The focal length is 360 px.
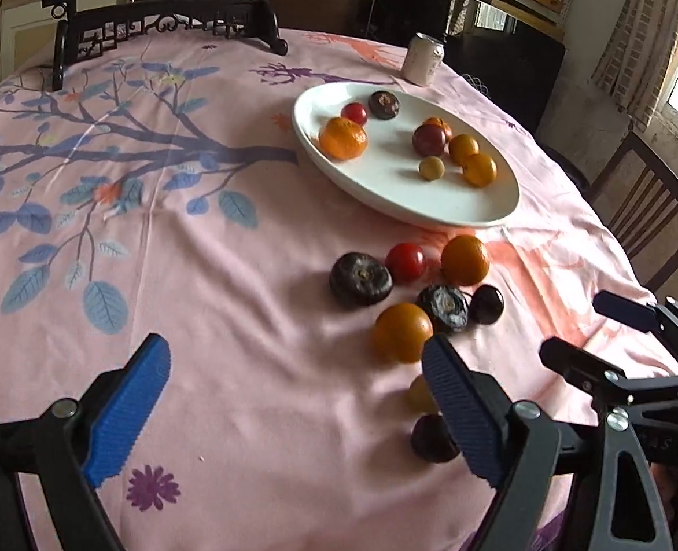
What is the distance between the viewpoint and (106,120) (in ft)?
0.972

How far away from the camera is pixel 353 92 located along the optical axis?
0.399 meters

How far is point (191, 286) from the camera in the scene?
0.692ft

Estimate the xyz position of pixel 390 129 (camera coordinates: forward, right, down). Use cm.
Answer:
(39.7, 6.5, -17.2)

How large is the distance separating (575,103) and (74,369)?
192.8 cm

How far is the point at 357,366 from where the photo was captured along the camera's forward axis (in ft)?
0.687

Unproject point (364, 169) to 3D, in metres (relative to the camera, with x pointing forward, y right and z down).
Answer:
(0.329, 0.025, -0.100)

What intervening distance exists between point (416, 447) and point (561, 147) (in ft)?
5.882

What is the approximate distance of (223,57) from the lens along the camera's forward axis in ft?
1.480

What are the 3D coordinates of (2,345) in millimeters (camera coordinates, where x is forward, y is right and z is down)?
(139, -198, 51)

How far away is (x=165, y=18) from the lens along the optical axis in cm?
40.6

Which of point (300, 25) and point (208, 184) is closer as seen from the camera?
point (208, 184)

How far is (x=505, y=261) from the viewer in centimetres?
31.1

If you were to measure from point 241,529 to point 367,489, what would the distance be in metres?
0.066

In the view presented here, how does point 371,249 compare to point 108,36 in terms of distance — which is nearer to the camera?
point 371,249

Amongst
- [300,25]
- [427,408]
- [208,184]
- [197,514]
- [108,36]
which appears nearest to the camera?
[197,514]

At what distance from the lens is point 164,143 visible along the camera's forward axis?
0.290 metres

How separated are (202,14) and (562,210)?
24.56 inches

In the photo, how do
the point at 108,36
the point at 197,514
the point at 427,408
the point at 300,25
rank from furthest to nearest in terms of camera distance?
the point at 300,25 → the point at 108,36 → the point at 427,408 → the point at 197,514

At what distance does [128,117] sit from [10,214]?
172 mm

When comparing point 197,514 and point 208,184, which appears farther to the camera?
point 208,184

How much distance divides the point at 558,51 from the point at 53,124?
1.800 m

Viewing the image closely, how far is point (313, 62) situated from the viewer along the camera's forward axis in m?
0.514
